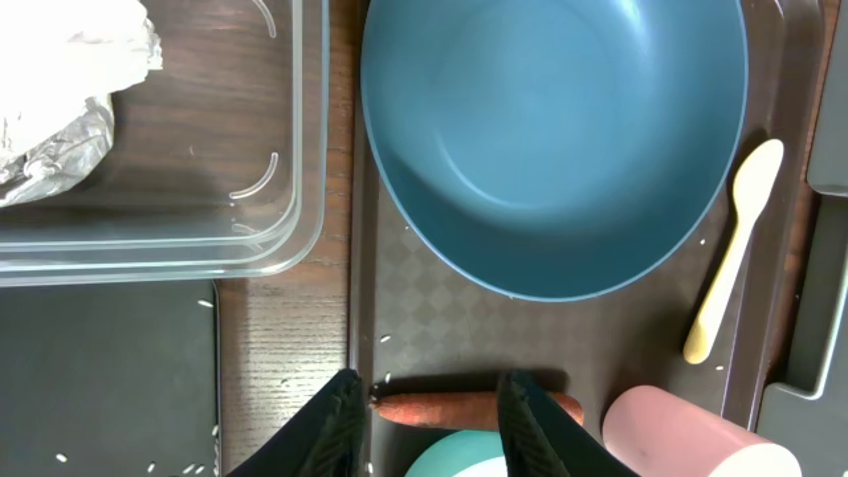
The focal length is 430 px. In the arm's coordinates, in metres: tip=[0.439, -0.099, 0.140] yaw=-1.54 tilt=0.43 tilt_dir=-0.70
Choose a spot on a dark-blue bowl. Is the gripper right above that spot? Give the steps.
Dark-blue bowl: at (554, 106)
Going straight down, the gripper lands at: (347, 264)
Offset right in the picture ≈ 0.118 m
Offset up in the picture ≈ 0.088 m
Picture right, in the arm's axes = (cos(yaw), sin(yaw)) = (cos(-1.54), sin(-1.54)) = (0.031, -1.000)
Picture up, in the arm's axes = (-sin(yaw), cos(yaw)) = (1.000, 0.031)
Move = offset right * picture right + offset up * picture up = 0.118 * (0.031, -1.000) + 0.088 * (1.000, 0.031) = (0.092, -0.115) m
Target = tip + move = (0.439, -0.099) + (0.092, -0.115) = (0.531, -0.214) m
Distance to move = sqrt(0.092^2 + (-0.115)^2) = 0.147 m
Lined up (within 0.02 m)? 0.147 >= 0.02, so no
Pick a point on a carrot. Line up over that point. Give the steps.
Carrot: at (457, 411)
Going straight down, the gripper lands at: (347, 264)
Offset right in the picture ≈ 0.059 m
Offset up in the picture ≈ -0.085 m
Picture right, in the arm's axes = (cos(yaw), sin(yaw)) = (cos(-1.54), sin(-1.54)) = (0.031, -1.000)
Picture up, in the arm's axes = (-sin(yaw), cos(yaw)) = (1.000, 0.031)
Move = offset right * picture right + offset up * picture up = 0.059 * (0.031, -1.000) + (-0.085) * (1.000, 0.031) = (-0.083, -0.062) m
Target = tip + move = (0.439, -0.099) + (-0.083, -0.062) = (0.356, -0.161) m
Distance to move = sqrt((-0.083)^2 + (-0.062)^2) = 0.104 m
Lined up before the move (within 0.02 m)? 0.104 >= 0.02, so no
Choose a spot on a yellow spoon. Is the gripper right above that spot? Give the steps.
Yellow spoon: at (758, 171)
Going straight down, the gripper lands at: (347, 264)
Offset right in the picture ≈ 0.272 m
Offset up in the picture ≈ 0.054 m
Picture right, in the arm's axes = (cos(yaw), sin(yaw)) = (cos(-1.54), sin(-1.54)) = (0.031, -1.000)
Picture up, in the arm's axes = (-sin(yaw), cos(yaw)) = (1.000, 0.031)
Move = offset right * picture right + offset up * picture up = 0.272 * (0.031, -1.000) + 0.054 * (1.000, 0.031) = (0.062, -0.270) m
Target = tip + move = (0.439, -0.099) + (0.062, -0.270) = (0.501, -0.369) m
Distance to move = sqrt(0.062^2 + (-0.270)^2) = 0.277 m
Lined up (within 0.02 m)? 0.277 >= 0.02, so no
